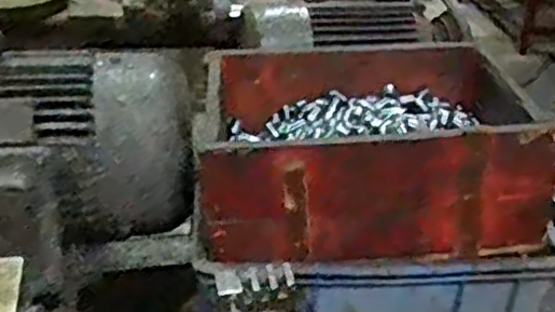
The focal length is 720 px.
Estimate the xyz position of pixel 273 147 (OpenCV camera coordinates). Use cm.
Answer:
(-0.3, -0.8, 66.0)

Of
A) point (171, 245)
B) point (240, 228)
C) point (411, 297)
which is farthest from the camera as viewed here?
point (171, 245)

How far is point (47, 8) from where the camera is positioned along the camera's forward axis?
1.275 meters

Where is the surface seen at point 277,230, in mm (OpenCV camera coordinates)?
(1, 71, 689)

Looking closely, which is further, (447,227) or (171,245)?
(171,245)

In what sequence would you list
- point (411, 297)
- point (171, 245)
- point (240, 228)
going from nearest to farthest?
point (240, 228) → point (411, 297) → point (171, 245)

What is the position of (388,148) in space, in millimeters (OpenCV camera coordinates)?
(103, -7, 662)

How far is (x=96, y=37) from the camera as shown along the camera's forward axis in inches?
51.73

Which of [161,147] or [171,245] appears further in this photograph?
[171,245]

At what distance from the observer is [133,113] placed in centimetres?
69.5

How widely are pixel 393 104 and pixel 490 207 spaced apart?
200 millimetres

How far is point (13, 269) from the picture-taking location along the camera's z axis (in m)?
0.471

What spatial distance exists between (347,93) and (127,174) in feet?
1.007

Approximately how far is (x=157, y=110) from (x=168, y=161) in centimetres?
5.0

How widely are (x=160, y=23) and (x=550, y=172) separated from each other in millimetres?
809

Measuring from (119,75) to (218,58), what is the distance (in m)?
0.135

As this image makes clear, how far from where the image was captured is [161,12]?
1.270m

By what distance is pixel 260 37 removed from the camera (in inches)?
39.82

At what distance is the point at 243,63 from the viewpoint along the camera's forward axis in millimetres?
833

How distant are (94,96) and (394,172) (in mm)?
296

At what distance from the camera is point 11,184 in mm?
627

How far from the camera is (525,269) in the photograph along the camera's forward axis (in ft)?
2.414
